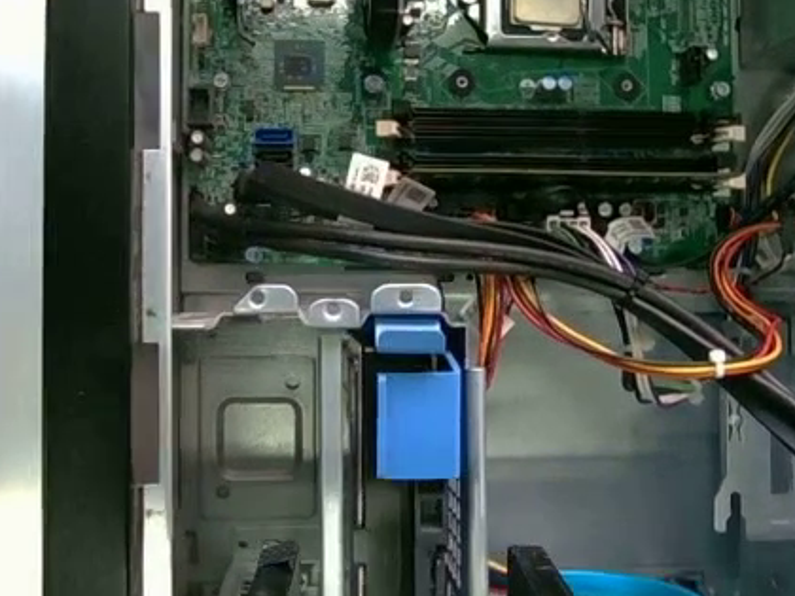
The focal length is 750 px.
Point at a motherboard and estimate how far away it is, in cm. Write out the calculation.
Location: (457, 12)
Edge pixels: (186, 36), (733, 36)
Size in pixels = 733 - 186 = 547 px
Actual size ≈ 24.6 cm
Distance from the camera = focal length * actual size / size in pixels = 750 * 24.6 / 547 = 33.7 cm
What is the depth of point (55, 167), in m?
0.163
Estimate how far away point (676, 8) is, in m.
0.337
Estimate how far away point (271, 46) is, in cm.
32.4
